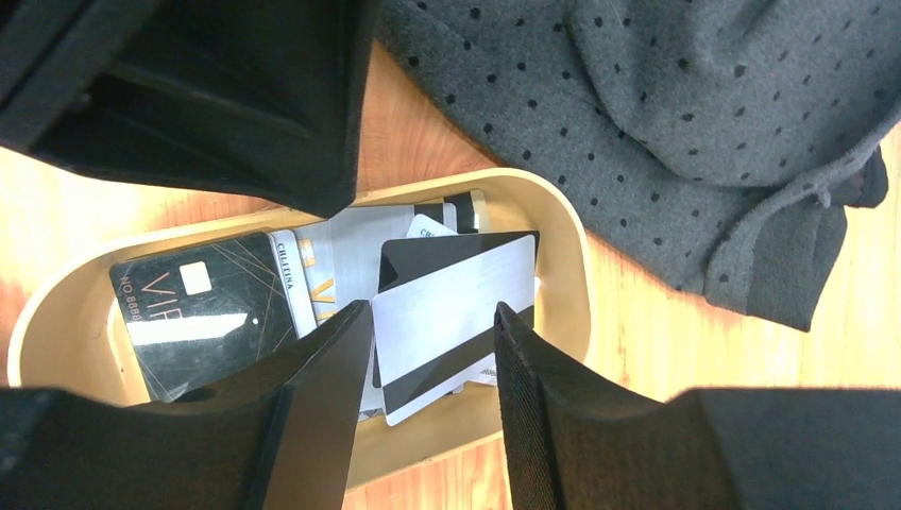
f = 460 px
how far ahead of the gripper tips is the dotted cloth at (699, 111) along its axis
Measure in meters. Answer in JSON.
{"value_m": 0.077}
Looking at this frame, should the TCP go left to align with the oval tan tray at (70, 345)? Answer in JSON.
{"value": true}
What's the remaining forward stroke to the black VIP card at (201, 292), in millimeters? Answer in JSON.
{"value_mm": 13}
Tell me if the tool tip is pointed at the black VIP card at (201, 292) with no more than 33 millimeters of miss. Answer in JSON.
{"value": false}
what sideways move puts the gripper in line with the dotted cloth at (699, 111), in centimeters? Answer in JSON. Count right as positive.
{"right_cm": 10.6}
